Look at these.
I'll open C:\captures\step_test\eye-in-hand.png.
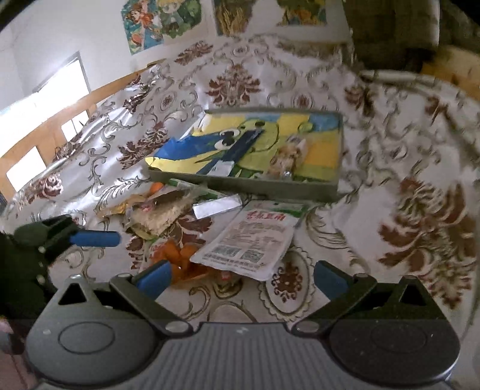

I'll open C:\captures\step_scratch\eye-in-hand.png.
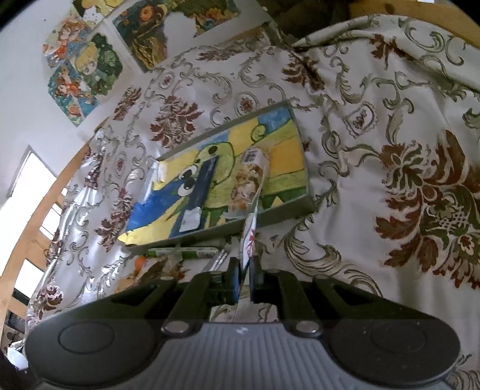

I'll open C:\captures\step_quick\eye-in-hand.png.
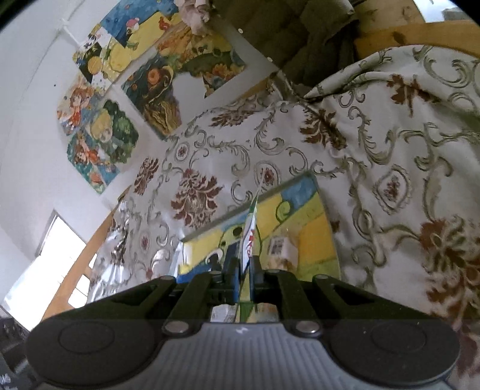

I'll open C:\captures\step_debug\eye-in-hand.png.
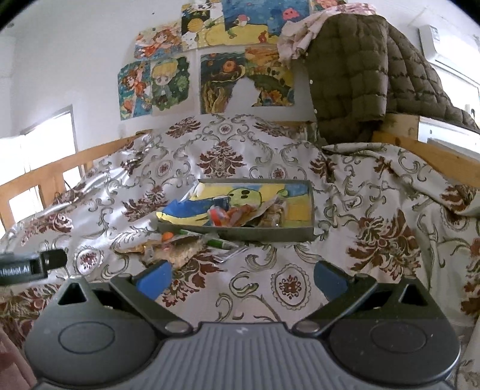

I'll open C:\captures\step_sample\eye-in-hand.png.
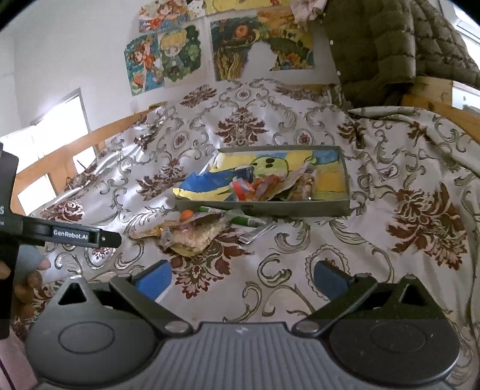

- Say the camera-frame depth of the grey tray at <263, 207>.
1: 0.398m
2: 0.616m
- 1
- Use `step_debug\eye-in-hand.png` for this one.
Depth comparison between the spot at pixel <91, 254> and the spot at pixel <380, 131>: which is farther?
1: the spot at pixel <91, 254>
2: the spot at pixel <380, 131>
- 2
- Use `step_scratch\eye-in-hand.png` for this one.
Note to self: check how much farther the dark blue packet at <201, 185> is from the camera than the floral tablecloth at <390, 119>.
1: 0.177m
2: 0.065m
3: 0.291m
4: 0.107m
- 1
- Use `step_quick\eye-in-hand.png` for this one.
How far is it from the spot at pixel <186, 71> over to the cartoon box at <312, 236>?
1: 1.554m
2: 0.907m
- 2
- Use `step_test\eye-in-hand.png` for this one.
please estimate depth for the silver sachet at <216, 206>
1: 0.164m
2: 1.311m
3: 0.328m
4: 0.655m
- 3
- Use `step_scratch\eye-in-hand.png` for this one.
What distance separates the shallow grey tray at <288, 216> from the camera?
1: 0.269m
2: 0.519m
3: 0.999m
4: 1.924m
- 1
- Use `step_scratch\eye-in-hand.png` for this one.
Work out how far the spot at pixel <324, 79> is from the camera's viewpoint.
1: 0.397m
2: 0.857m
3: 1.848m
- 1
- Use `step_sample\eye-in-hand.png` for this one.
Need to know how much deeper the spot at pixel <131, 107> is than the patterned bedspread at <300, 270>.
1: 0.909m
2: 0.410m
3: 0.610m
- 1
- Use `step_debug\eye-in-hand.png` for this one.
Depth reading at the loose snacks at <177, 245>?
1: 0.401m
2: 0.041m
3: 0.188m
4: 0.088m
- 1
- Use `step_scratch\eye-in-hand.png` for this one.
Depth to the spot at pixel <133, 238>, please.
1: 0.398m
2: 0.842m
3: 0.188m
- 1
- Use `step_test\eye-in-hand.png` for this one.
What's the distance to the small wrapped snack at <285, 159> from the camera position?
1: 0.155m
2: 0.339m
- 2
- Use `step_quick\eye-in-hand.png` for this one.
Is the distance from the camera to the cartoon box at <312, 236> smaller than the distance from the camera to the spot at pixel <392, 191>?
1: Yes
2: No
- 2
